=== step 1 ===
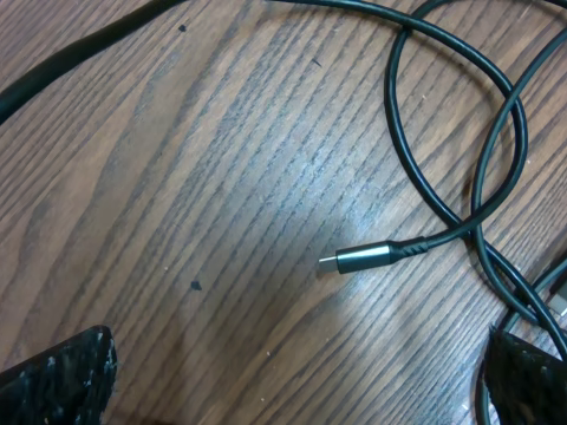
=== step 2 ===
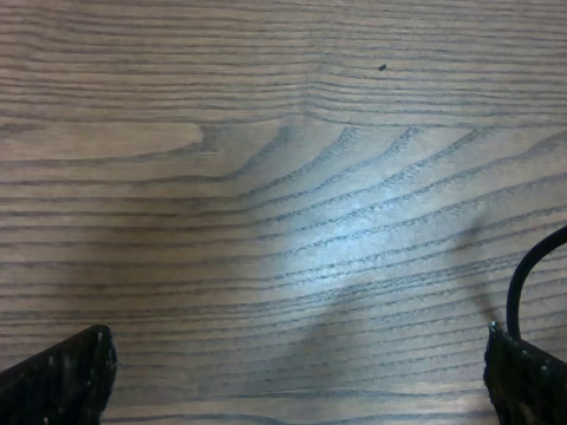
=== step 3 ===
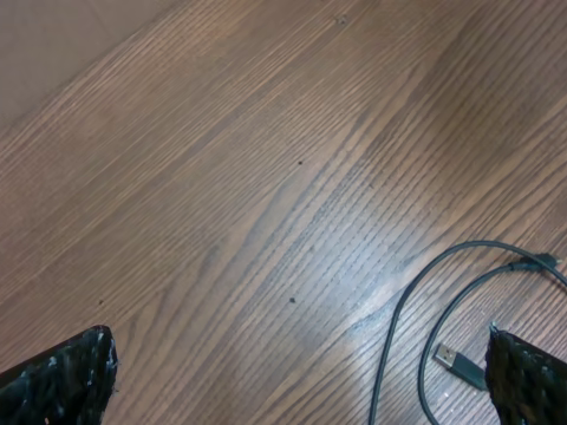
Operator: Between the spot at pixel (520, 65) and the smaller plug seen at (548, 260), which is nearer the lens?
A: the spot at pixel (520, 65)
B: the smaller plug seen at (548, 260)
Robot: B
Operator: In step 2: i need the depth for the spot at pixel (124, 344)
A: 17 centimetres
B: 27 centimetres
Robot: A
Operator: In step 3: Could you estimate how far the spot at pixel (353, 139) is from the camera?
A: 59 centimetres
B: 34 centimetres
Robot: B
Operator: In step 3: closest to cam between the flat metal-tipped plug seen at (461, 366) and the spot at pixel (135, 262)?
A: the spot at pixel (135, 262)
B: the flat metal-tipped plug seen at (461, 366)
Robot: B
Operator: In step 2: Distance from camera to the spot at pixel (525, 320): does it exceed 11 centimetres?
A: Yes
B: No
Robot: A
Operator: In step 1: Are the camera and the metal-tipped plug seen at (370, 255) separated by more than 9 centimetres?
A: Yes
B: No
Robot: A
